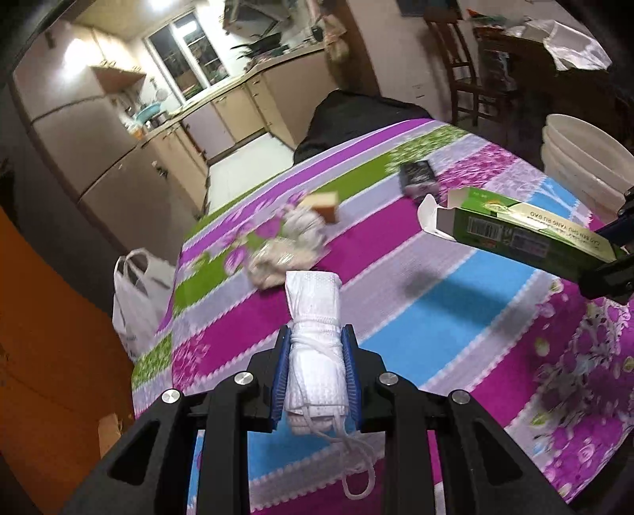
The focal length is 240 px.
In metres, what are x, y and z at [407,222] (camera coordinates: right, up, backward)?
(0.102, 0.052, -0.255)

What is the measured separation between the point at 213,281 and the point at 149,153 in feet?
4.75

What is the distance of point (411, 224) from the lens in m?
0.25

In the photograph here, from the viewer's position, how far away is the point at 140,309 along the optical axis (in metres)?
0.50

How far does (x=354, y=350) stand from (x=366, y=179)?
0.29 metres

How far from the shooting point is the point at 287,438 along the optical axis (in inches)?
6.36

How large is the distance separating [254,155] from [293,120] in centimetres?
100.2

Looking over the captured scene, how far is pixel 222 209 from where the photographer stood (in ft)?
1.44

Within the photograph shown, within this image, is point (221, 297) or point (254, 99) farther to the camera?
point (254, 99)

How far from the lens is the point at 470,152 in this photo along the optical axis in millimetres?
295

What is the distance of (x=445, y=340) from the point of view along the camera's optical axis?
168 mm

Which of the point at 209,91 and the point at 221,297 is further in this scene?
the point at 209,91

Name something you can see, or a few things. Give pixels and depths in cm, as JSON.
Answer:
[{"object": "rolled white face mask", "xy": [315, 317], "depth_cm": 11.9}]

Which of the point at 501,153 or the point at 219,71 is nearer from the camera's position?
the point at 501,153

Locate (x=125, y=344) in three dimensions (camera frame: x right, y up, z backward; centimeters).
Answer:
(-59.2, -23.3, -55.3)

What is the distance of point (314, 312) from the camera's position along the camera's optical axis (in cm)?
12.0

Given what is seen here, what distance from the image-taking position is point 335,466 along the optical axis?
13.7cm

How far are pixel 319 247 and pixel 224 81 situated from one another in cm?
352.8
